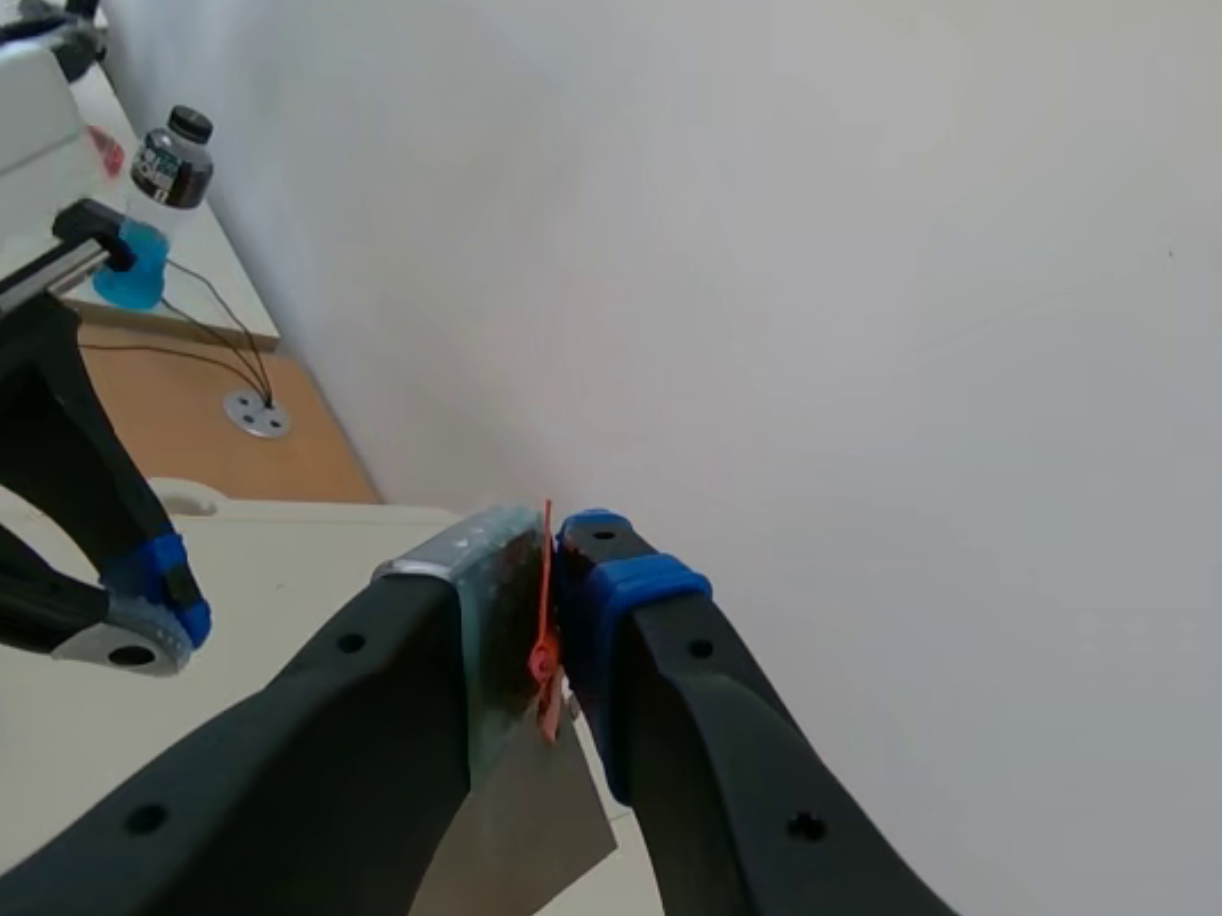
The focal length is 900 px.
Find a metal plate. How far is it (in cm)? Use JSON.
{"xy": [268, 423], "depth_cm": 97.2}
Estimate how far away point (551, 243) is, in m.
0.843
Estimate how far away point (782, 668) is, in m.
0.701
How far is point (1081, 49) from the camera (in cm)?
56.1
